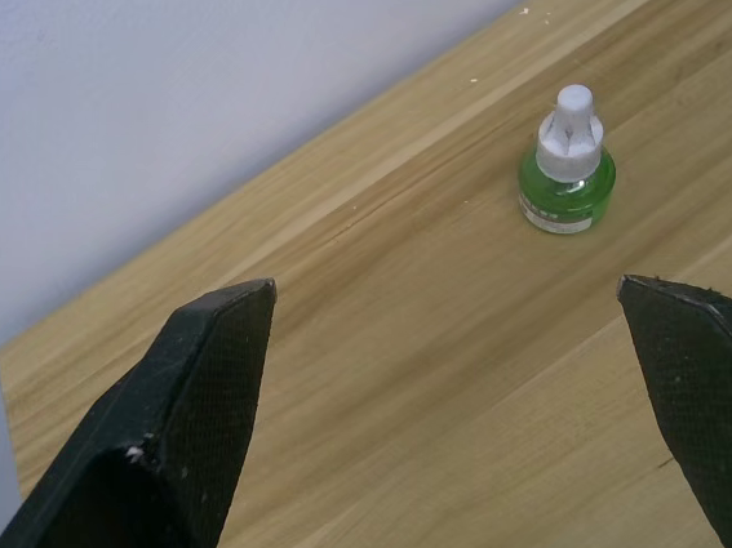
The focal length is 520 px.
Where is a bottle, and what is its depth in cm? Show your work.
Position in the image: (568, 172)
Edges: (542, 229), (598, 118)
Size in the image = √((598 − 542)² + (229 − 118)²) = 124 px
Real size ≈ 6.2 cm
Distance = focal length × real size / size in the image = 520 × 6.2 / 124 = 26.0 cm
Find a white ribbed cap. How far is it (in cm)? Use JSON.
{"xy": [571, 133], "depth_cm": 22.7}
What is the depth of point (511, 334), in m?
0.255
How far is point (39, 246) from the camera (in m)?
0.334
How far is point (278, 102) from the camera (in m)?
0.357
